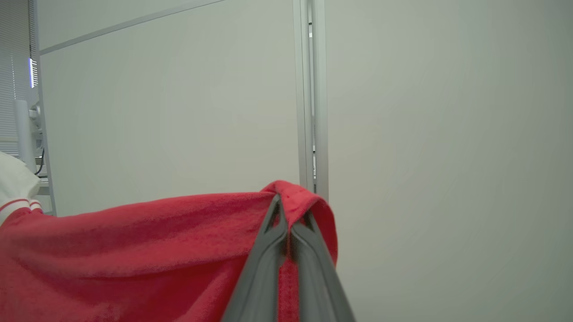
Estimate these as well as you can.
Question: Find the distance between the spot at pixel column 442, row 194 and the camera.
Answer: It's about 489 millimetres away.

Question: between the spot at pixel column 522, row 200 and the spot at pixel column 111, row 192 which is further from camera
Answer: I think the spot at pixel column 111, row 192.

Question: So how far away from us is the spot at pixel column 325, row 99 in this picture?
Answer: Roughly 550 millimetres.

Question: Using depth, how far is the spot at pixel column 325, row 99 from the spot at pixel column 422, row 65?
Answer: Just about 222 millimetres.

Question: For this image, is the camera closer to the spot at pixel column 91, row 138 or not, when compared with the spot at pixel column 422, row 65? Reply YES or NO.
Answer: NO.

